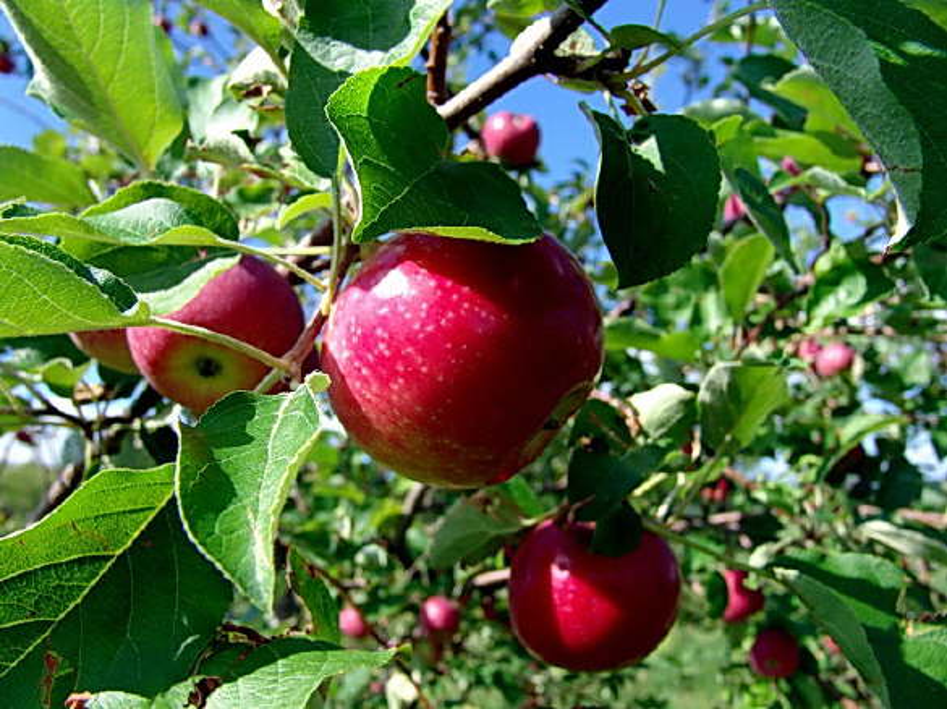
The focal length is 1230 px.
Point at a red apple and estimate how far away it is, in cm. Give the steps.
Position in the image: (462, 353)
Edges: (329, 395), (598, 311)
Apparent span = √((598 - 329)² + (395 - 311)²) = 282 px
Real span ≈ 7.7 cm
Depth = focal length × real span / apparent span = 1230 × 7.7 / 282 = 33.6 cm
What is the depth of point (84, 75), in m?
0.413
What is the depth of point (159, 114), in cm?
44.5
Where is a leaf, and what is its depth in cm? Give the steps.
Position in the image: (245, 479)
Edges: (225, 575), (263, 395)
Apparent span = √((263 - 225)² + (575 - 395)²) = 184 px
Real span ≈ 4.3 cm
Depth = focal length × real span / apparent span = 1230 × 4.3 / 184 = 28.7 cm
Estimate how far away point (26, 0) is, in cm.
38.0
